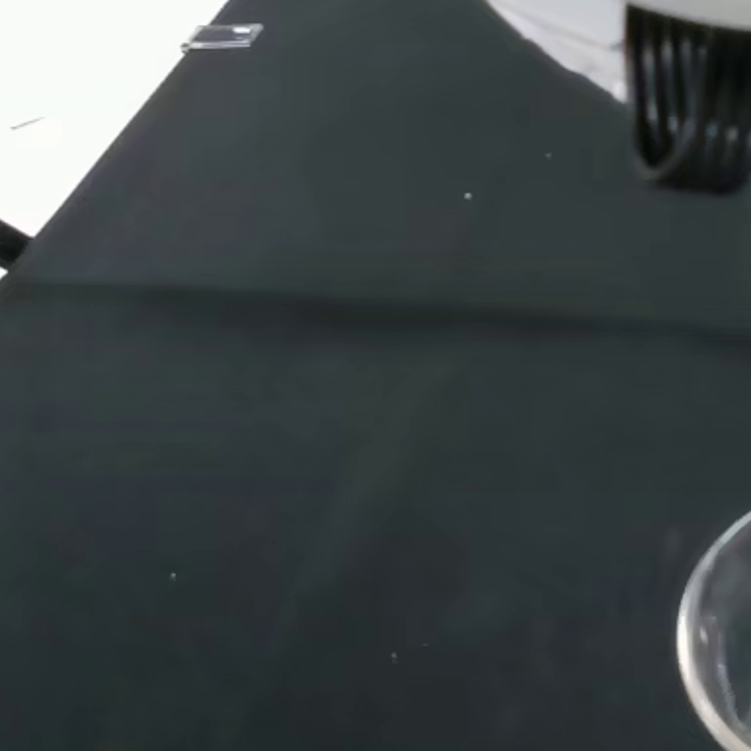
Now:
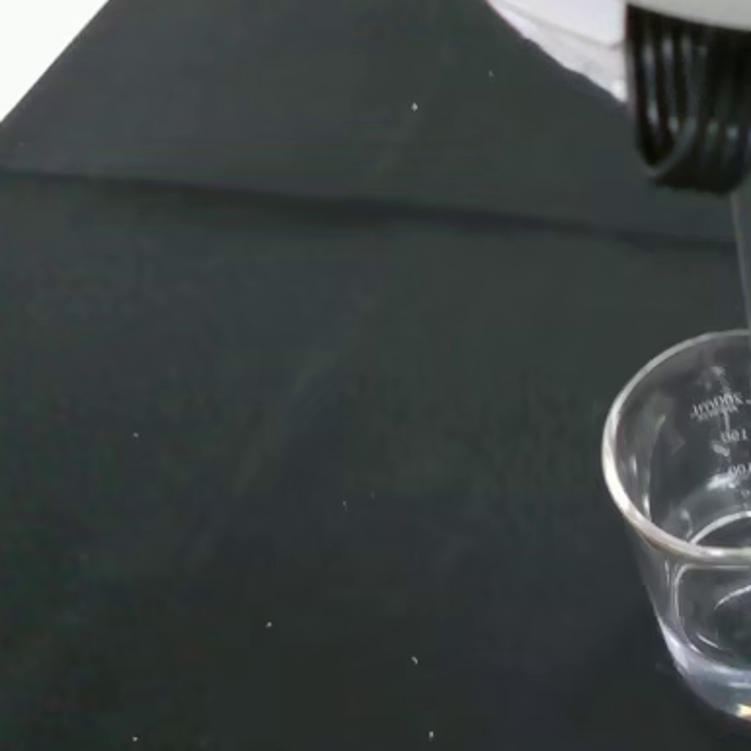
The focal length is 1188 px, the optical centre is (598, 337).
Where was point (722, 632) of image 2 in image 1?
out of view
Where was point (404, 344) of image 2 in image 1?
[458, 464]
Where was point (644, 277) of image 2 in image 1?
[720, 381]
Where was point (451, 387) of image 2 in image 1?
[510, 513]
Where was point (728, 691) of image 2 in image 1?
out of view
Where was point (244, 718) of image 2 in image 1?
out of view
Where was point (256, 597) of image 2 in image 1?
out of view
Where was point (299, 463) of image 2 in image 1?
[345, 605]
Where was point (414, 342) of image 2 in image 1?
[469, 461]
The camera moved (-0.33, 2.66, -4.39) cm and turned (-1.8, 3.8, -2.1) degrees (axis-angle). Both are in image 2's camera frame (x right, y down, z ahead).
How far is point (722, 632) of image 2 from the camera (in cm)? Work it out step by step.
Match in image 1: out of view, so can't triangulate
Depth by eye ≈ 30.2 cm
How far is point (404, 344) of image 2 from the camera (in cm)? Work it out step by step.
Match in image 1: (458, 464)
Lens distortion: small
Without the rotation = (458, 464) rotated by (1.8, -3.8, 2.1) degrees = (374, 421)
Disparity in y = 421 - 344 = 77 px
Pixels from centre = 421 - 337 = 84 px
Depth = (focal length × move down - pixels from centre × move ahead) / disparity = (1188 × 2.66 - 84 × (-4.39)) / 77 = (3160.08 - (-368.76)) / 77 = 3528.84 / 77 = 45.8 cm
